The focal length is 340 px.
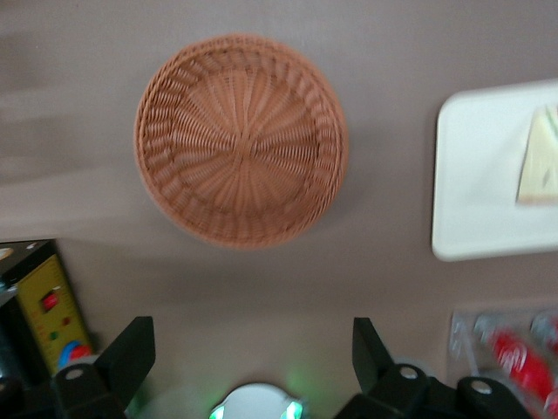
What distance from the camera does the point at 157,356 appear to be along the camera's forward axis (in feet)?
2.209

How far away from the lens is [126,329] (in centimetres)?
13.4

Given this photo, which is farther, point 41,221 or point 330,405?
point 330,405

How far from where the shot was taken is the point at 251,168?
51.6cm

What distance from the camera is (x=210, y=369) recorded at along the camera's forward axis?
0.686 metres

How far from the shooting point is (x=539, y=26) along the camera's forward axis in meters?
0.454

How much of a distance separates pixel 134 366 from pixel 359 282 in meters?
0.521

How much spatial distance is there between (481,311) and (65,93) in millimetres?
788

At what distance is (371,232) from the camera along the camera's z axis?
570mm

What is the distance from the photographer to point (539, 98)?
486 millimetres

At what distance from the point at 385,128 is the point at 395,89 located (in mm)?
56

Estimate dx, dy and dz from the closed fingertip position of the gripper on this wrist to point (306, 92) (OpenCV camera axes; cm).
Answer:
(4.6, -21.8, 29.4)

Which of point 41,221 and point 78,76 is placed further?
point 41,221

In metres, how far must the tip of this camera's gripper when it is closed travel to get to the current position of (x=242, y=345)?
0.543

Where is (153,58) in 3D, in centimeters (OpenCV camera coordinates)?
(-17.9, -21.7, 47.1)

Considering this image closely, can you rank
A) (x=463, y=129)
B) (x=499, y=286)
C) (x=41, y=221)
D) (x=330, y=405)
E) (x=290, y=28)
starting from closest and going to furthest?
(x=290, y=28)
(x=463, y=129)
(x=41, y=221)
(x=499, y=286)
(x=330, y=405)

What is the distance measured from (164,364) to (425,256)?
548mm

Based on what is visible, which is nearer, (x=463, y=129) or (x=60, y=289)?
(x=463, y=129)

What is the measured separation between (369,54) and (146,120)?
31.9 centimetres

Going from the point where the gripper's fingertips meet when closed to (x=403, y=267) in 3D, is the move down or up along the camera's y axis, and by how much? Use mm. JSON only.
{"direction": "down", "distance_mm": 42}

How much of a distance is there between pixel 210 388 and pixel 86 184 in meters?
0.473

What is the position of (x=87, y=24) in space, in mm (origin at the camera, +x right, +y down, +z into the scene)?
(-263, -258, 456)

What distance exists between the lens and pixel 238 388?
68.8cm

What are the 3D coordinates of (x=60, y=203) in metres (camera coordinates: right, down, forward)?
(-0.363, -0.017, 0.553)

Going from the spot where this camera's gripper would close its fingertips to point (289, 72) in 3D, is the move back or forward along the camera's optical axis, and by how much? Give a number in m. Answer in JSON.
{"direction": "forward", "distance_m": 0.278}

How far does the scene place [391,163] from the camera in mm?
525

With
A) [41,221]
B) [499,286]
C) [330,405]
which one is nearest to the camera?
[41,221]
